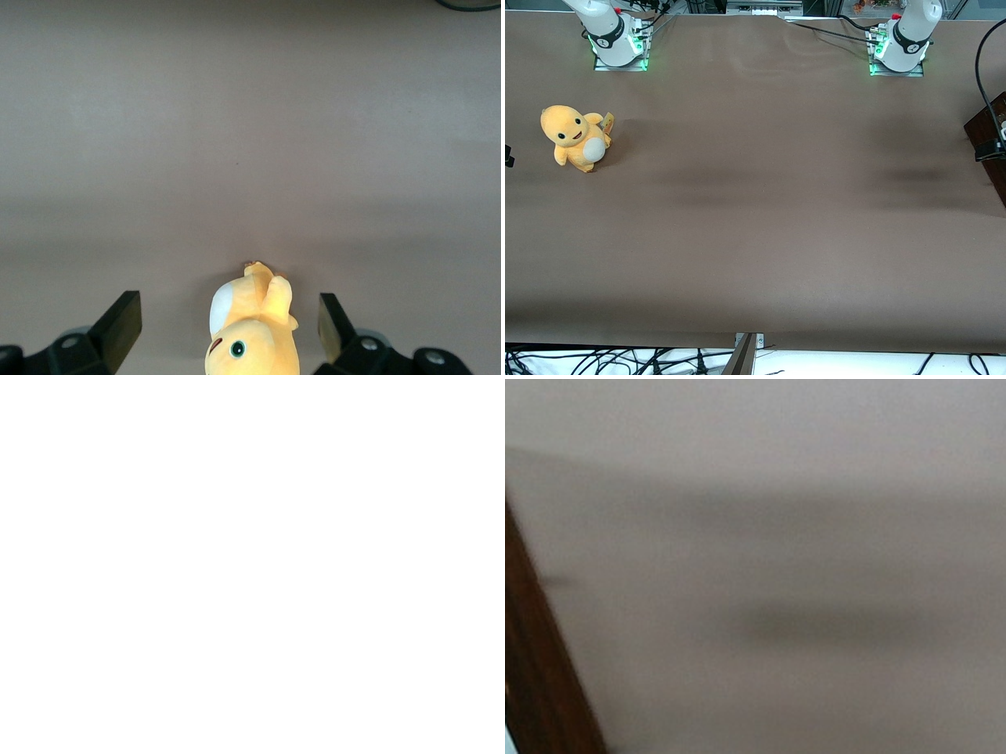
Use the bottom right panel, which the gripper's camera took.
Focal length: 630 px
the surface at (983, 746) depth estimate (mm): 540
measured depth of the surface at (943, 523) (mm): 485
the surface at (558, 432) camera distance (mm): 516
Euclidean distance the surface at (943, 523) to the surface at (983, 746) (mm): 209
